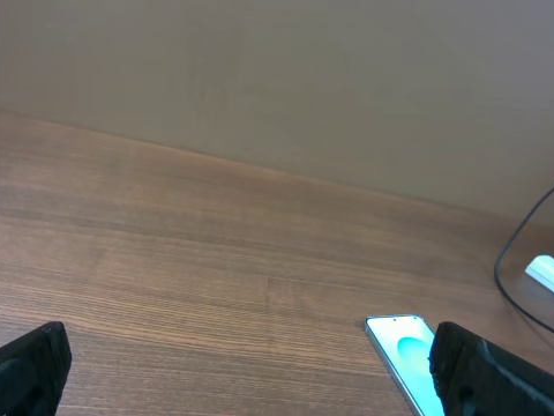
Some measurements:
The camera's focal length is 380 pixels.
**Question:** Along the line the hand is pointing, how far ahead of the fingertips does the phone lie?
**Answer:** 19.4 centimeters.

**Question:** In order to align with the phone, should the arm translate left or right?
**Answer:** Right.

